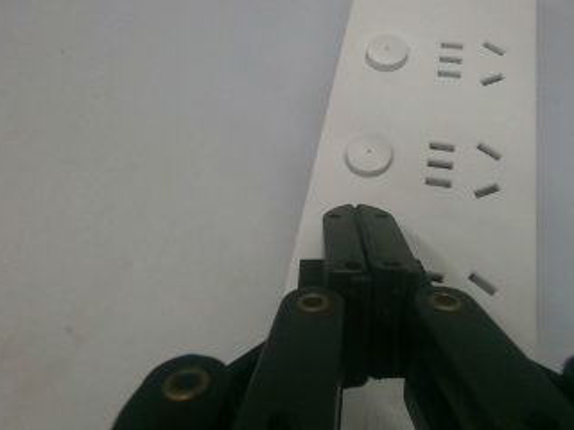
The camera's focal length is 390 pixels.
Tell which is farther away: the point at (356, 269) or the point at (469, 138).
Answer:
the point at (469, 138)
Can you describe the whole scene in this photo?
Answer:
A dark gripper with its two fingers closed together reaches up from the bottom of the view. Beneath and beyond it lies a white power strip with round buttons and groups of slots. The strip rests on a plain, pale surface.
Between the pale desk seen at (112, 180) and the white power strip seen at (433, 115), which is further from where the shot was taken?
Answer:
the pale desk
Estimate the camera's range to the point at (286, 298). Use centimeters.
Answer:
7.3 cm
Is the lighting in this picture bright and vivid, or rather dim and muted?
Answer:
The lighting is rather dim and muted.
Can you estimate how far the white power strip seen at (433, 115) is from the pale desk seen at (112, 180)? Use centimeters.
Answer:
13.3 cm
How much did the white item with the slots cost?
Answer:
The photo can't tell us what it cost.
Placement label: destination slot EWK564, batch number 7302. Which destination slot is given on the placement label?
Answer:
The destination slot is EWK564.
